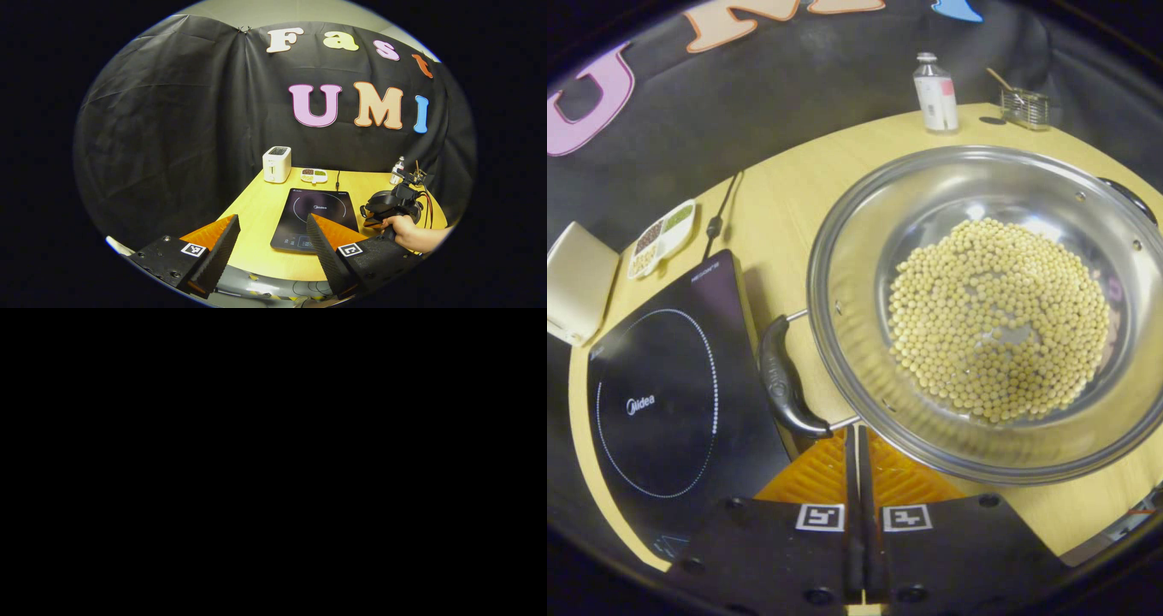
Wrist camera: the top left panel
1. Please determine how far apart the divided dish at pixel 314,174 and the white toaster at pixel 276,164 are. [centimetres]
26.1
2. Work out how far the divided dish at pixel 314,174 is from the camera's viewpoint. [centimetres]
78.0
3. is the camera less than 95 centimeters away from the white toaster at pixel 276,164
yes
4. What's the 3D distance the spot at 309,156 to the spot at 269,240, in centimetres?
61.0
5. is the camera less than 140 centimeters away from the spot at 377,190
yes
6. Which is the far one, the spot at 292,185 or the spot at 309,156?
spot at 309,156
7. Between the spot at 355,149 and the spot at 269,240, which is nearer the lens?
spot at 269,240
